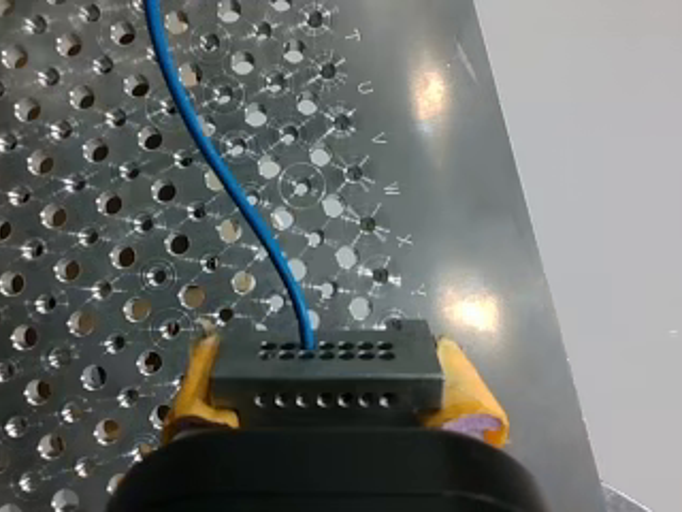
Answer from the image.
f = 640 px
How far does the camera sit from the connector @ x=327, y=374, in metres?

~0.108 m

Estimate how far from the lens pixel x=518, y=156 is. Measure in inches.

~10.1 in

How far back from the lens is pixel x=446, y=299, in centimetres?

~24.4 cm

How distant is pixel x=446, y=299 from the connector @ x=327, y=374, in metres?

~0.142 m

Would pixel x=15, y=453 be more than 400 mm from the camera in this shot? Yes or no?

no

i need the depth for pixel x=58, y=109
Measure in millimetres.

~233 mm

